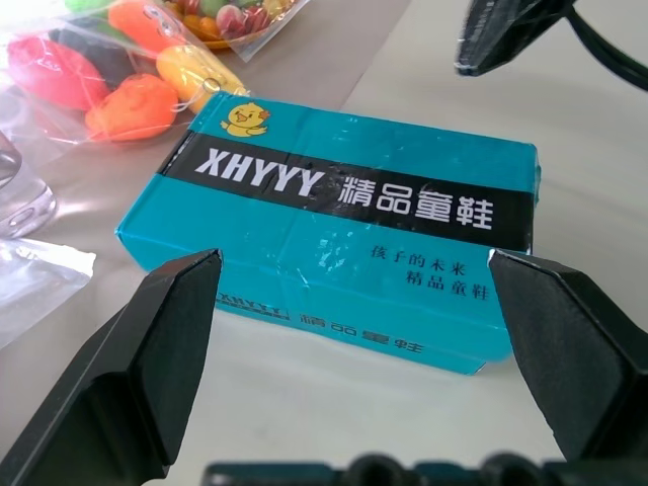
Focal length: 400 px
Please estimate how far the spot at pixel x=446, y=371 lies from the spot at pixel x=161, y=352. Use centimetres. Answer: approx 21.4 centimetres
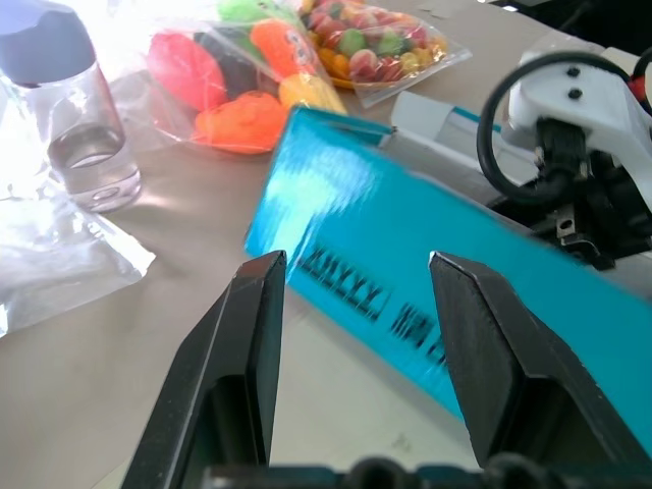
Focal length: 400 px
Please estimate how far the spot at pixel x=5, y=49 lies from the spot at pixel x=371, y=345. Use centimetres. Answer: approx 27.4 centimetres
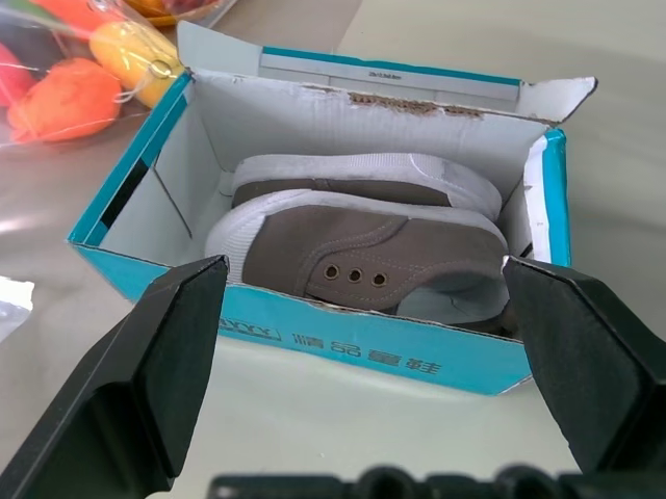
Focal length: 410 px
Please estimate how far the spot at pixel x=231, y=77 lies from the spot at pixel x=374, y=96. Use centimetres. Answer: approx 8.1 centimetres
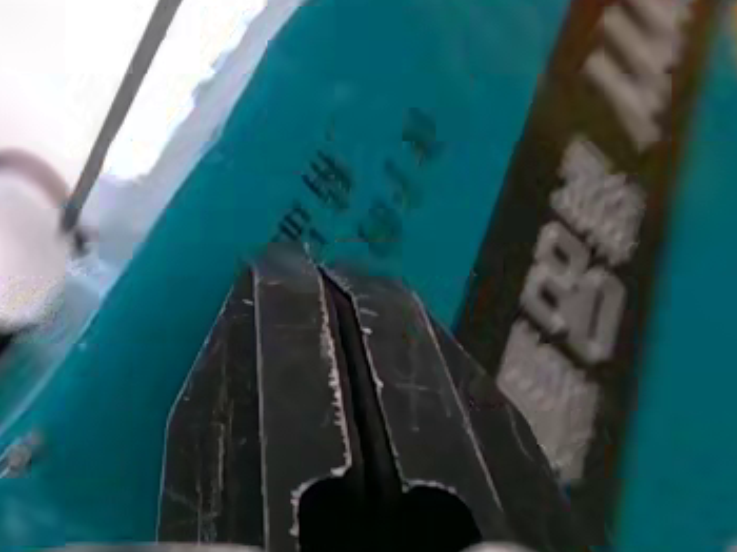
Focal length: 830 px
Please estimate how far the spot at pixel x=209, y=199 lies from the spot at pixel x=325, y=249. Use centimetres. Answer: approx 1.9 centimetres
